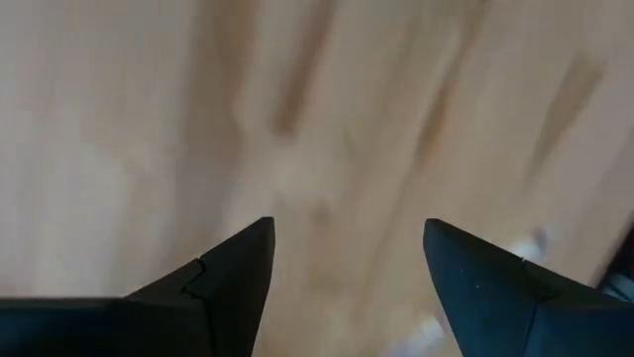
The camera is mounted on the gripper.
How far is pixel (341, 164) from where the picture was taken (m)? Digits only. 0.243
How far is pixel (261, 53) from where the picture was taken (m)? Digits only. 0.216
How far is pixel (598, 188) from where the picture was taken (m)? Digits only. 0.285
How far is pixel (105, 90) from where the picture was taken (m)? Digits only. 0.207
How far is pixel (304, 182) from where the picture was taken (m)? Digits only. 0.243
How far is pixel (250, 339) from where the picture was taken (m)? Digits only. 0.084
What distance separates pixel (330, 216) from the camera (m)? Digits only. 0.252
